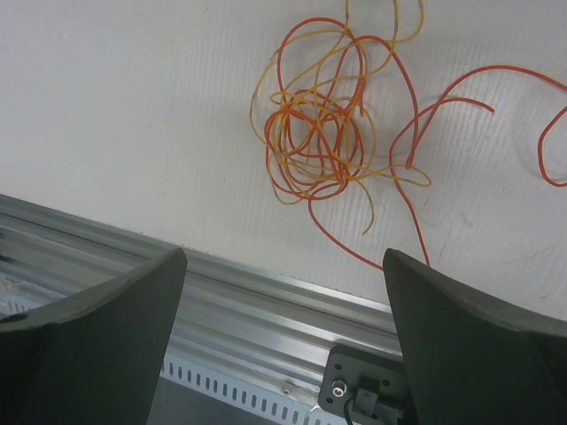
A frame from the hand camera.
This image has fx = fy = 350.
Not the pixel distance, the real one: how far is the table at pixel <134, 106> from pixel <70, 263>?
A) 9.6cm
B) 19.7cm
B)
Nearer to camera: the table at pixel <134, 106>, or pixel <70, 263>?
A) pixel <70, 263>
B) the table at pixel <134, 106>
B)
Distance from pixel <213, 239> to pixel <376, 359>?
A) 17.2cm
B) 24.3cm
A)
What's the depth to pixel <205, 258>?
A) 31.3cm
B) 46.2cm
A)
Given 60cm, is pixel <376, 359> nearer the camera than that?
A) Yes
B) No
A)
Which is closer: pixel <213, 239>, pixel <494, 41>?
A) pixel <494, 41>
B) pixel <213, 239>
A)
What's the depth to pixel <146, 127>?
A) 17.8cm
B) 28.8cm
B)
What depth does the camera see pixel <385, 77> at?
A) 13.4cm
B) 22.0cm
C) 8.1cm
B)
